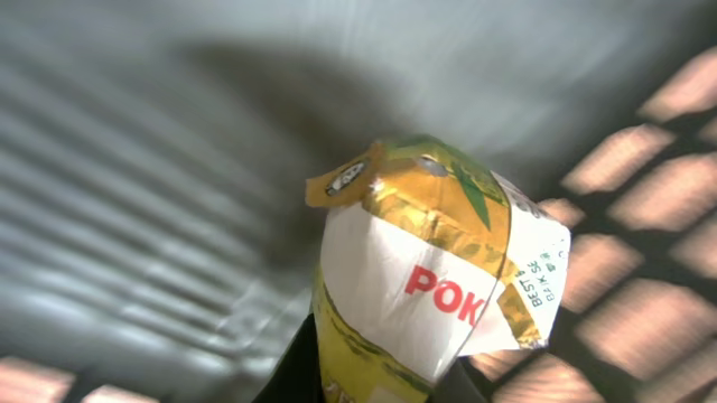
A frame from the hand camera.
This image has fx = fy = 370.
(1) Depth of the spot at pixel (185, 221) from the viewer? (Unit: cm)
Solution: 14.1
(2) Depth of the spot at pixel (178, 136) from the viewer? (Unit: cm)
Solution: 12.6
(3) Depth of the spot at pixel (327, 45) from the viewer? (Unit: cm)
Solution: 12.1
(4) Depth of the spot at pixel (287, 314) from the viewer? (Unit: cm)
Solution: 16.6
(5) Depth of the spot at pixel (212, 115) from the viewer? (Unit: cm)
Solution: 12.5
